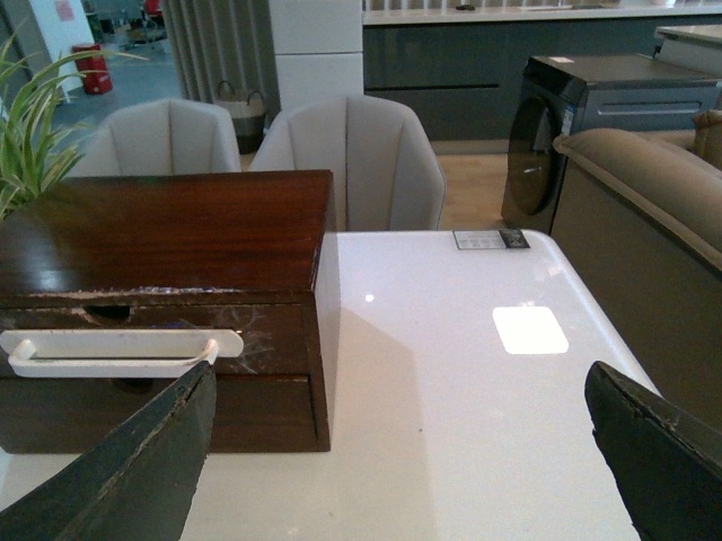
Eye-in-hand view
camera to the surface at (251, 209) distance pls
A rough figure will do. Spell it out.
forty-seven centimetres
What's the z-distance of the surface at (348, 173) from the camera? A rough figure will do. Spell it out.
one hundred nineteen centimetres
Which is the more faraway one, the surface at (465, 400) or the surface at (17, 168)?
the surface at (17, 168)
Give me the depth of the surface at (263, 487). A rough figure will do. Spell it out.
forty-four centimetres
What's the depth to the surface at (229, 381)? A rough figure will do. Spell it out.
thirty-nine centimetres
